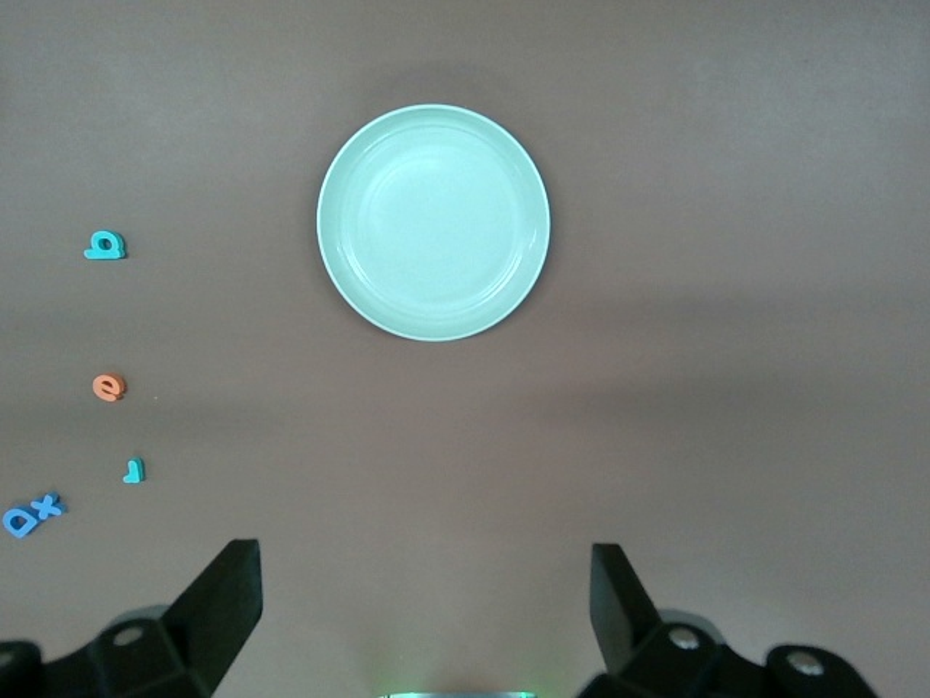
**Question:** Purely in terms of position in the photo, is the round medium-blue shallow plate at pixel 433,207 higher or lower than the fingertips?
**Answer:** higher

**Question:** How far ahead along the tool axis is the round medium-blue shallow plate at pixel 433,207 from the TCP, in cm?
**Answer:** 35

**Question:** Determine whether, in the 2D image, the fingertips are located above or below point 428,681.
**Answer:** above

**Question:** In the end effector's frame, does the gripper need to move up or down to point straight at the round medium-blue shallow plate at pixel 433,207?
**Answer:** up

